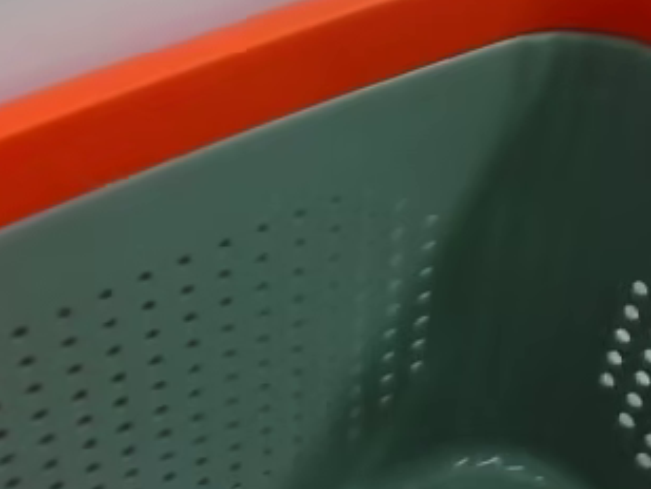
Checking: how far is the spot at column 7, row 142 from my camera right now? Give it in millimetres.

251 mm

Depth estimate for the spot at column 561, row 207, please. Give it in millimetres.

344 mm

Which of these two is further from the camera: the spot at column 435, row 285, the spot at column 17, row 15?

The spot at column 435, row 285

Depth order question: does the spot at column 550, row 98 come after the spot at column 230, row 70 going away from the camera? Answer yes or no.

Yes

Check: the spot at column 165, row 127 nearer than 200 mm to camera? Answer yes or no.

No

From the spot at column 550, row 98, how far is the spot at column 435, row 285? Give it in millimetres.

66 mm

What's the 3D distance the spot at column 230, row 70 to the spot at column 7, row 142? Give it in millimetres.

49 mm

